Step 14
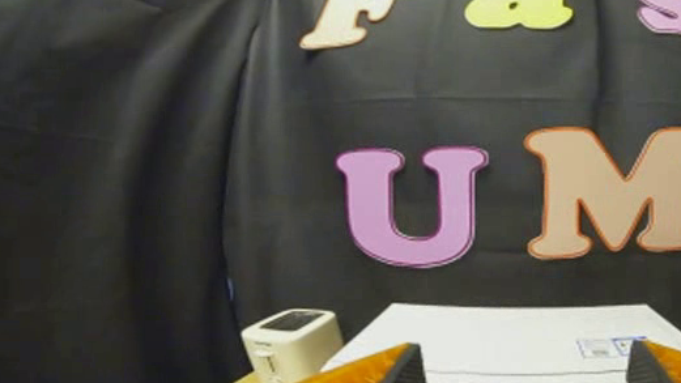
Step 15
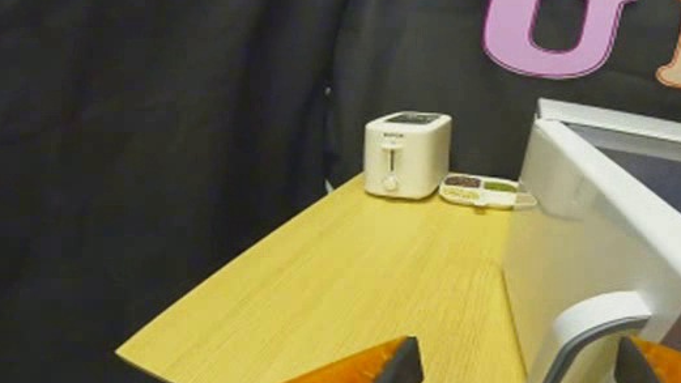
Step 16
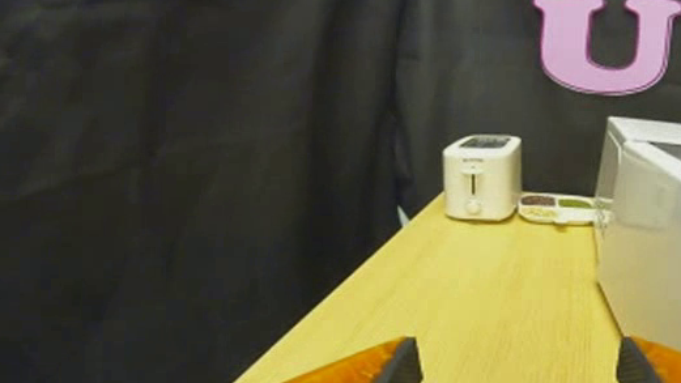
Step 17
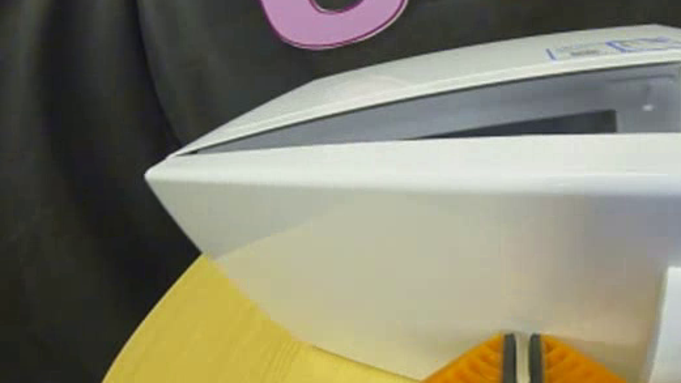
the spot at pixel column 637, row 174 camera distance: 8 centimeters.
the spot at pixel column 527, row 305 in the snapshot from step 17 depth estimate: 13 centimeters.
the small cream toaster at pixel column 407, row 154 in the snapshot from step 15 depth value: 67 centimeters.
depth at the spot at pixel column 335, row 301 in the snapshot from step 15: 44 centimeters.
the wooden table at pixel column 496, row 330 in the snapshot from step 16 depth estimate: 40 centimeters.
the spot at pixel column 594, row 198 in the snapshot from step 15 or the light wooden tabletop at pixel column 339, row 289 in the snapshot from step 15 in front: The spot at pixel column 594, row 198 in the snapshot from step 15.
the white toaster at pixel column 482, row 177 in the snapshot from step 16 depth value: 66 centimeters.
